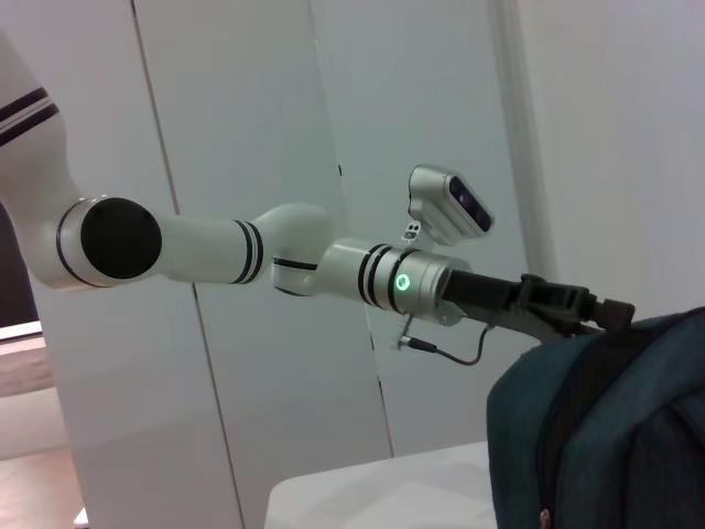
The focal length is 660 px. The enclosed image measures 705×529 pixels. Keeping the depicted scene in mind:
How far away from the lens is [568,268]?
115.9cm

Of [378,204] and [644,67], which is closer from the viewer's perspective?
[644,67]

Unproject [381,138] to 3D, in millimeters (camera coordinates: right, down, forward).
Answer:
(40, -237, 1230)

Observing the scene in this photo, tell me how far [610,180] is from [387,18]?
0.509 meters

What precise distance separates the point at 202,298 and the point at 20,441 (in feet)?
4.246

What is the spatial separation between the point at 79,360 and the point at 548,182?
98.6 centimetres

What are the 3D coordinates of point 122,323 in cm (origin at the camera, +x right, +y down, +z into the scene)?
(-48.4, 11.6, 137.2)

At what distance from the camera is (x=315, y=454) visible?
4.600ft

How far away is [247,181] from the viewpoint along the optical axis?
129.4 cm

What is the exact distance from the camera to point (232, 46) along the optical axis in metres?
1.259

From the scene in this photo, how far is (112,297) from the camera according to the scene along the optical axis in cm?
137.1

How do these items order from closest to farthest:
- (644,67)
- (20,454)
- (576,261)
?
(644,67), (576,261), (20,454)

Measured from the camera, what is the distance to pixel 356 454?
1390 mm

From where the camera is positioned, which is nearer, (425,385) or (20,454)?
(425,385)

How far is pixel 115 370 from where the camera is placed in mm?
1376

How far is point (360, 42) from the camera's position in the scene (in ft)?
3.972

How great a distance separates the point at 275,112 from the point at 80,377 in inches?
26.45
